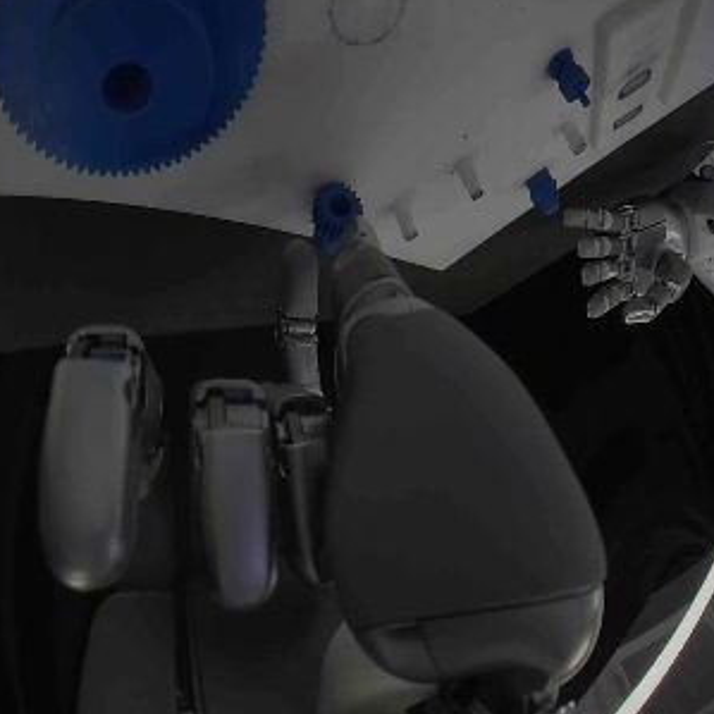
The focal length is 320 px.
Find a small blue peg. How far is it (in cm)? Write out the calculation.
Pixel: (337, 213)
Opposite edges: (316, 234), (350, 186)
Apparent size = √((350 - 316)² + (234 - 186)²) = 59 px
Real size ≈ 2.3 cm
Distance = focal length · real size / apparent size = 320 · 2.3 / 59 = 12.5 cm
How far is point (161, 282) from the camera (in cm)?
14.9
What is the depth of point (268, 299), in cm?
22.7
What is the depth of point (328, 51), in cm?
8.1
